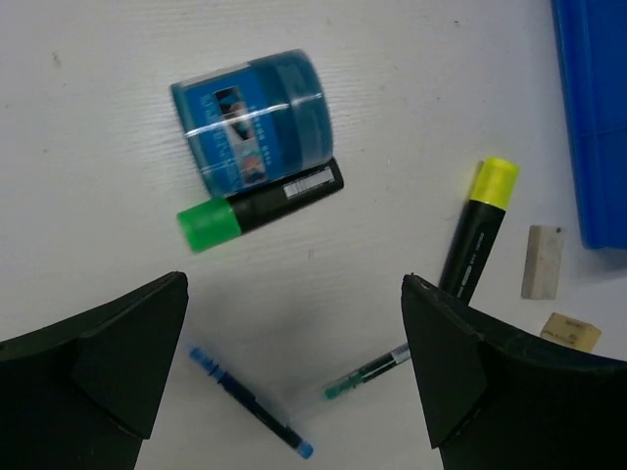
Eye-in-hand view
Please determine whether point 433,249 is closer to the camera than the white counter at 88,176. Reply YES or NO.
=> NO
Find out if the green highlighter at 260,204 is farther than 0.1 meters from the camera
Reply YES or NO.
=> YES
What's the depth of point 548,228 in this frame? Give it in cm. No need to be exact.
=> Somewhere near 28 centimeters.
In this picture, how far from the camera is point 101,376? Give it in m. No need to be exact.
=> Maybe 0.09 meters.
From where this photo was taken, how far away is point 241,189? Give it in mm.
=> About 208 millimeters from the camera.
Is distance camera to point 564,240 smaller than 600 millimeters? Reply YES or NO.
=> YES
